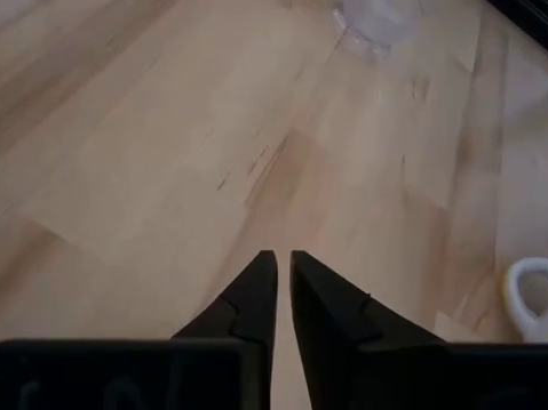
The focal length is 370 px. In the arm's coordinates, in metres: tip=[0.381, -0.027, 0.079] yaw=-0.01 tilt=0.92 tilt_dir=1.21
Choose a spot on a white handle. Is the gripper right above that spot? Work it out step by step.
White handle: at (542, 266)
Going straight down, the gripper lands at: (206, 324)
Gap right in the image ≈ 0.269 m
Gap up in the image ≈ 0.064 m
Image right, in the arm's axes = (cos(yaw), sin(yaw)) = (cos(-0.01), sin(-0.01)) = (1.000, -0.010)
Image up, in the arm's axes = (-sin(yaw), cos(yaw)) = (0.010, 1.000)
Move = gap right × image right + gap up × image up = 0.269 × (1.000, -0.010) + 0.064 × (0.010, 1.000) = (0.270, 0.061) m
Goal = tip + move = (0.381, -0.027) + (0.270, 0.061) = (0.651, 0.034) m
Distance to move = √(0.270² + 0.061²) = 0.277 m
Lined up (within 0.02 m)? 0.277 ≥ 0.02, so no
